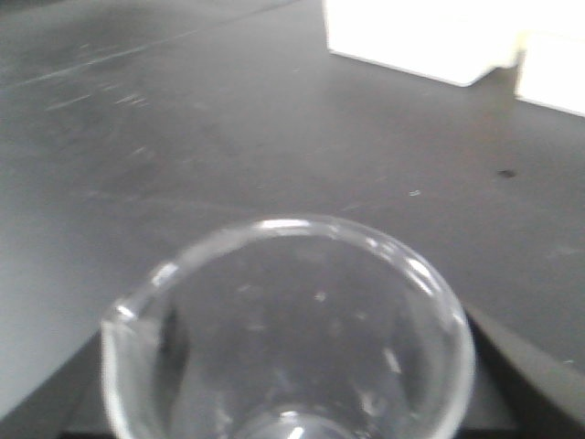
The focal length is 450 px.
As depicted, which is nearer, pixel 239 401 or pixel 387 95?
pixel 239 401

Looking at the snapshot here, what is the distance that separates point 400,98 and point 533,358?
0.241 metres

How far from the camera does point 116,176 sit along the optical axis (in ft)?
0.805

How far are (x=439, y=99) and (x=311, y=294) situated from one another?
221 mm

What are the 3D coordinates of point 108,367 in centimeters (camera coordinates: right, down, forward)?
(-3.3, 2.9, 8.1)

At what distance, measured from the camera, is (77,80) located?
36.2 centimetres

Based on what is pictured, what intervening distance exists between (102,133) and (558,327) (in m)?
0.261

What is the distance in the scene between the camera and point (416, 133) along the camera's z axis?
0.867 ft

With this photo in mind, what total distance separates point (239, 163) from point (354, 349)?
160 mm

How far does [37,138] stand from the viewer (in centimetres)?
28.6

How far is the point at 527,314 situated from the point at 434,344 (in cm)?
8.7

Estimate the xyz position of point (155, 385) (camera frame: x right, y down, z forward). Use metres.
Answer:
(-0.026, 0.034, 0.086)

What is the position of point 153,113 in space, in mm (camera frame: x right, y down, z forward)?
(-93, -61, 304)

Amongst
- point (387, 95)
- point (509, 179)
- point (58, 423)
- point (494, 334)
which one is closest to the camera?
point (58, 423)

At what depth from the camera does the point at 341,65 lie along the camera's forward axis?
0.346 metres

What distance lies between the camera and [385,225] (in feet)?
0.660

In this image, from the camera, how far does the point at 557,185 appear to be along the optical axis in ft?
0.714

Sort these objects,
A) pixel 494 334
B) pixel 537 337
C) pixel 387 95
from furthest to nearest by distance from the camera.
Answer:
pixel 387 95
pixel 537 337
pixel 494 334

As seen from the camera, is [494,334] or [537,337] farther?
[537,337]

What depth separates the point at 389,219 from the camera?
8.00 inches

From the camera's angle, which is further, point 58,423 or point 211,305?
point 211,305

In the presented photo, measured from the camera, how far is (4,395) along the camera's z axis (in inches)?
5.66

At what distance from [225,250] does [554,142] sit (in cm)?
21.5
